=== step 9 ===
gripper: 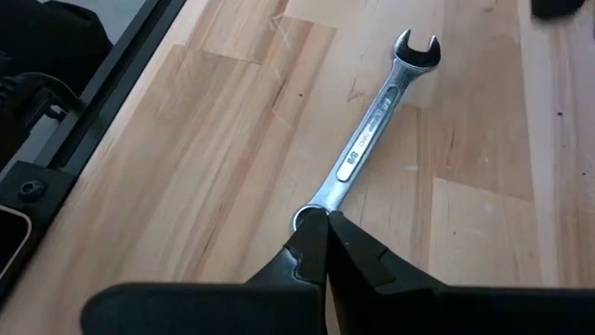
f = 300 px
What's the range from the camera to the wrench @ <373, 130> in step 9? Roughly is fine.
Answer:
0.13 meters
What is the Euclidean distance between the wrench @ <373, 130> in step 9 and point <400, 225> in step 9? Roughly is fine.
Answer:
0.04 meters
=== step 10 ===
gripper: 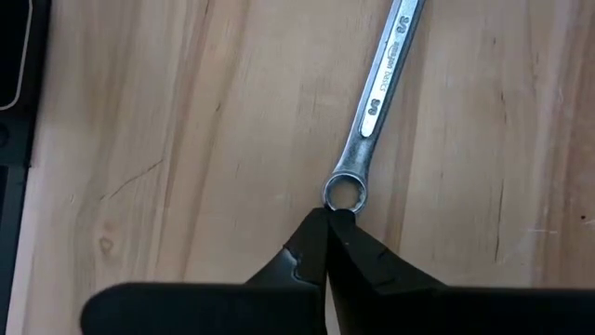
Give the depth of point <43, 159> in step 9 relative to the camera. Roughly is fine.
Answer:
0.12 meters
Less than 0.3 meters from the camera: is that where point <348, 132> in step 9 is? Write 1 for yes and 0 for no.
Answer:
1
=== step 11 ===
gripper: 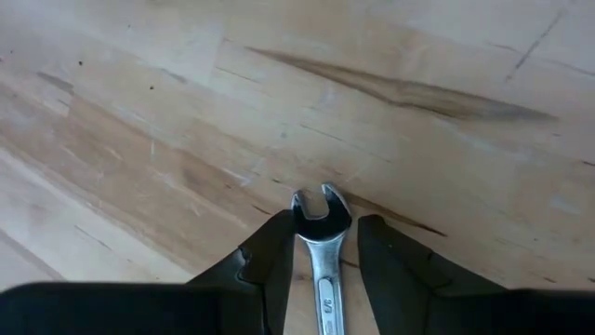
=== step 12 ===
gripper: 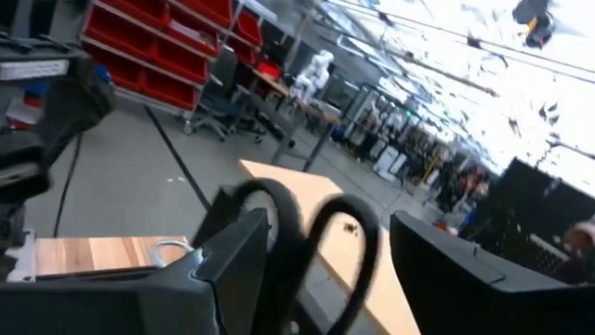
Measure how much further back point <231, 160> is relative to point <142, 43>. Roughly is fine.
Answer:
0.59 meters
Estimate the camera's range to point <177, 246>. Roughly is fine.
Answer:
0.75 meters
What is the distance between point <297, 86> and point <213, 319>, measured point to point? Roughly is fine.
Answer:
3.33 meters
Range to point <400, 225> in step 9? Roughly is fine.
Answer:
0.12 meters
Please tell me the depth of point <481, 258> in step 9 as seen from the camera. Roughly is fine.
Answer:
0.11 meters
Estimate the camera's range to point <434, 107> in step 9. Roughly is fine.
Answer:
0.14 meters
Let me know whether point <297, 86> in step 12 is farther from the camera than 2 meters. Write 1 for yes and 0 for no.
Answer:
1
